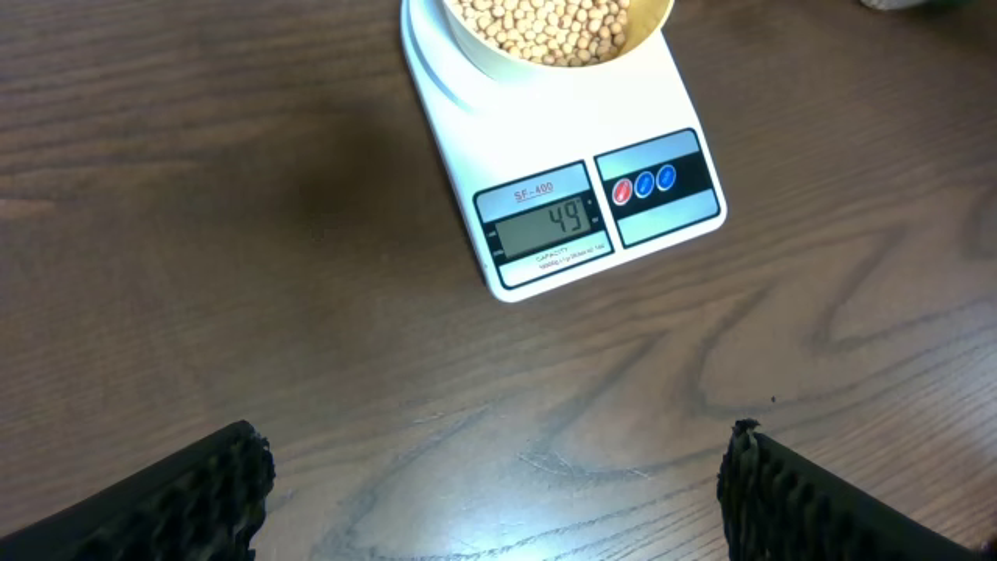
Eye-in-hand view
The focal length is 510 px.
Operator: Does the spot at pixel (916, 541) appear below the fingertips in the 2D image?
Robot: Yes.
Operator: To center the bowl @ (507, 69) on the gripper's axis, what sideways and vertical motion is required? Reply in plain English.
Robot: It's 2 millimetres right and 57 millimetres up in the gripper's frame.
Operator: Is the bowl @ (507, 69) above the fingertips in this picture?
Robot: Yes.
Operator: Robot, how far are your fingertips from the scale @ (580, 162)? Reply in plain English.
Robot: Something like 217 millimetres.
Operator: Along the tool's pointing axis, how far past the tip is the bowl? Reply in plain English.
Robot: It's 184 millimetres.
